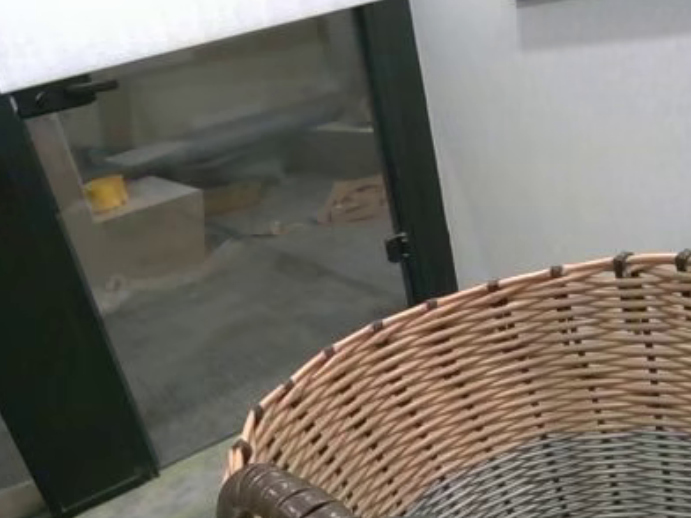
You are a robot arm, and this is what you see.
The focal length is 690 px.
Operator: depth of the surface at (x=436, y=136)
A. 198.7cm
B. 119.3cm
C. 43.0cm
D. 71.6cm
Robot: A. 198.7cm
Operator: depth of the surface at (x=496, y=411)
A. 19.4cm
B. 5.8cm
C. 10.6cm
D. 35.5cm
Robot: D. 35.5cm
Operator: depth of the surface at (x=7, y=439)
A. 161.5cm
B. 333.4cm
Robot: A. 161.5cm
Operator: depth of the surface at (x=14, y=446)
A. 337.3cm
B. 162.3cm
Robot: B. 162.3cm
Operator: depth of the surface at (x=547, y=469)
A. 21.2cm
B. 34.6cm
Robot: B. 34.6cm
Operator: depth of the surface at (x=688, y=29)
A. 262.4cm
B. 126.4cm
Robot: B. 126.4cm
